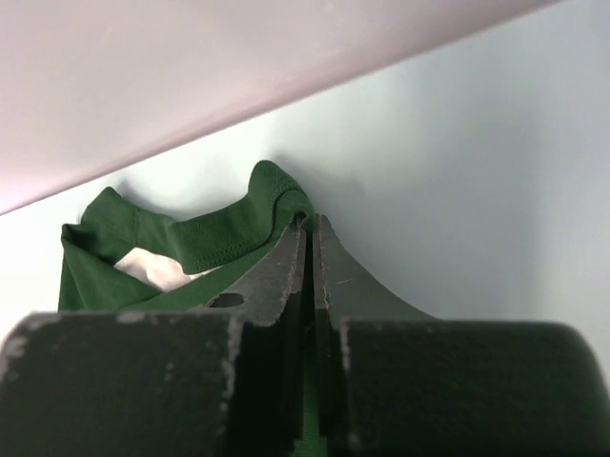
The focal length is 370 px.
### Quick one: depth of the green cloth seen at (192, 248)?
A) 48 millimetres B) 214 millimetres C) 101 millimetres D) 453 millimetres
B) 214 millimetres

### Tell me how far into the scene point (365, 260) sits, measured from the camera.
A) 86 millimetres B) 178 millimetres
B) 178 millimetres

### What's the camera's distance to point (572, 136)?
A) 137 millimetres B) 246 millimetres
A) 137 millimetres

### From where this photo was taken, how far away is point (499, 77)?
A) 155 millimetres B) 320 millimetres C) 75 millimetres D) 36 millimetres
A) 155 millimetres

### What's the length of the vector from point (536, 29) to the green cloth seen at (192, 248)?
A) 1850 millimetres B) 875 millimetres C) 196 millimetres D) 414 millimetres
C) 196 millimetres

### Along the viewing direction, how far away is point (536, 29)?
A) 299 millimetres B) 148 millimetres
B) 148 millimetres

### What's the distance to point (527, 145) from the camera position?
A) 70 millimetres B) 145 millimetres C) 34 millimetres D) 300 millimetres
B) 145 millimetres

